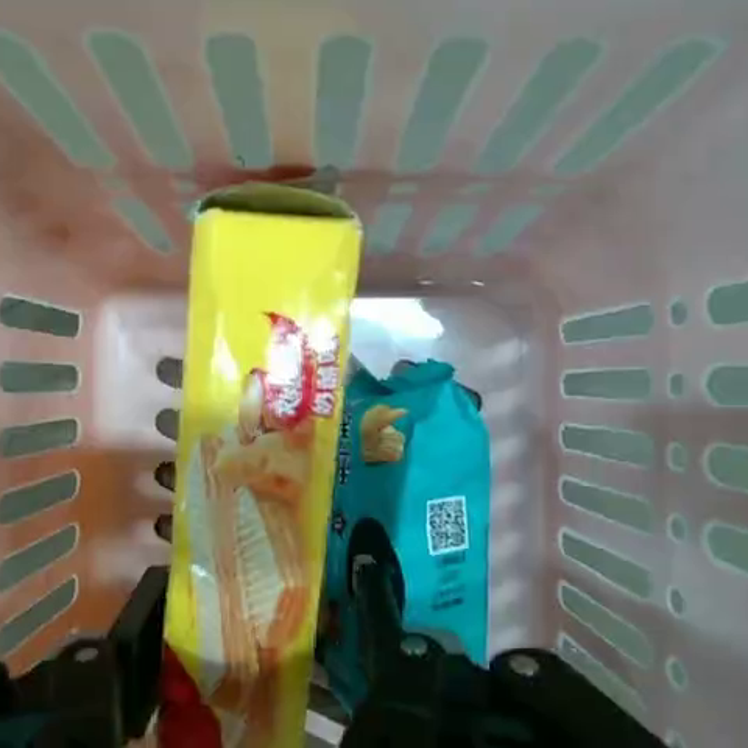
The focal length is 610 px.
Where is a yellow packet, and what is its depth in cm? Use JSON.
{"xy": [276, 250], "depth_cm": 10.3}
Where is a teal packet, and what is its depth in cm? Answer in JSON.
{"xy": [412, 490], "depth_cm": 16.0}
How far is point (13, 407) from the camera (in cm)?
15.4
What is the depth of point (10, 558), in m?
0.154
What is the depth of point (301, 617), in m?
0.106
